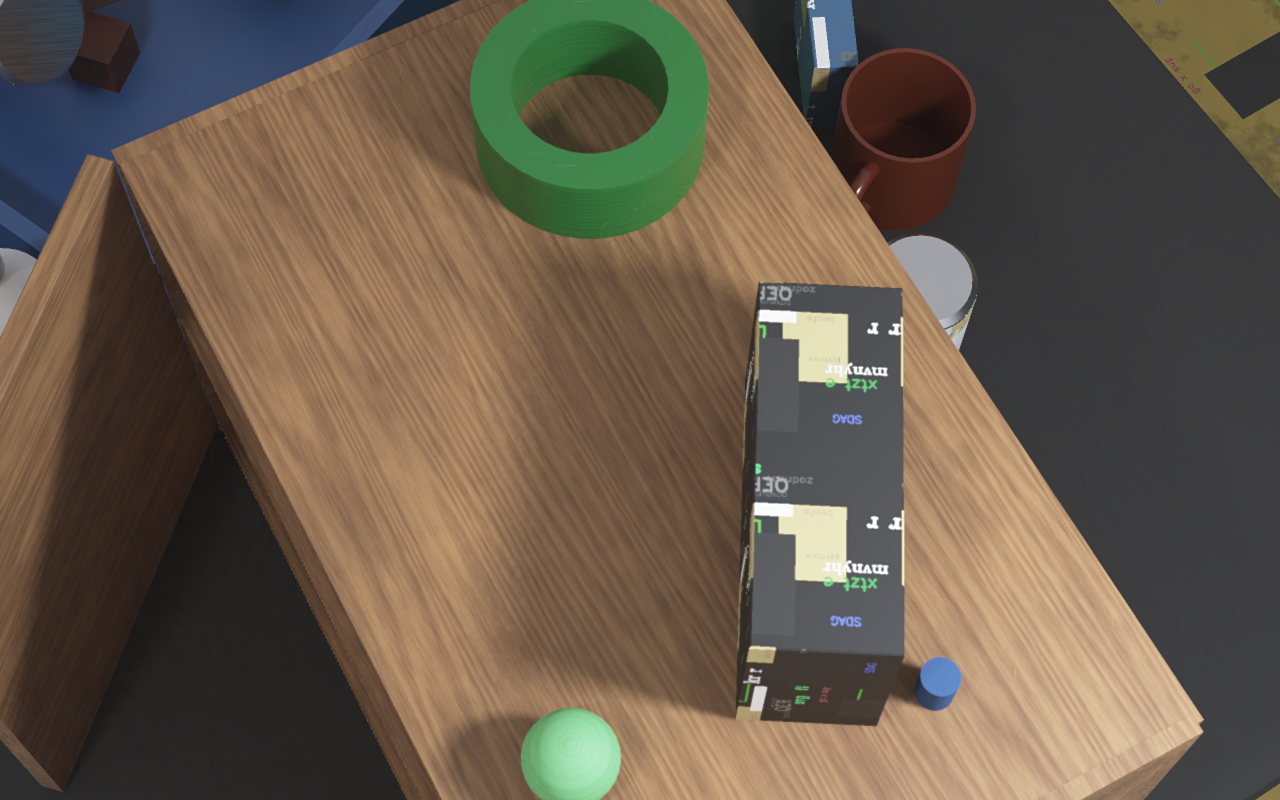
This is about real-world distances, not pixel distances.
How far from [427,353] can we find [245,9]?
557 mm

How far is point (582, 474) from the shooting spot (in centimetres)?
102.0

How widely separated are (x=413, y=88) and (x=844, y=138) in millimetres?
381

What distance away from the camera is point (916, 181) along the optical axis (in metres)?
1.39

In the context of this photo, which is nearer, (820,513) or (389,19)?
(820,513)

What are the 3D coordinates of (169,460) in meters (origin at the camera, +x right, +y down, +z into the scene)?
(-0.281, 0.036, 1.305)

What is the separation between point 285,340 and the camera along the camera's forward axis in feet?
3.43

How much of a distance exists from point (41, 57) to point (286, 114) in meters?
0.35

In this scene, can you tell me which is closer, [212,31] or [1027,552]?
[1027,552]

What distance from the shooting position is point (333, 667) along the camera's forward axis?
131.8 centimetres

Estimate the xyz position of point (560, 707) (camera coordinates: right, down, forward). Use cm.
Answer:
(-3.5, 13.7, 97.2)

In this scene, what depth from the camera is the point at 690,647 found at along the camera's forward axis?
0.98 m

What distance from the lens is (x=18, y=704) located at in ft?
3.83

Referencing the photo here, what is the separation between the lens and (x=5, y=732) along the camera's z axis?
1.17 meters

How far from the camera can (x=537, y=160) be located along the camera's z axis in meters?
1.03

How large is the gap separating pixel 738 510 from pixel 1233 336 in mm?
540

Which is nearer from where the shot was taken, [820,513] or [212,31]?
[820,513]

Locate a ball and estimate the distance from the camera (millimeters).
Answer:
(570, 756), 920 millimeters
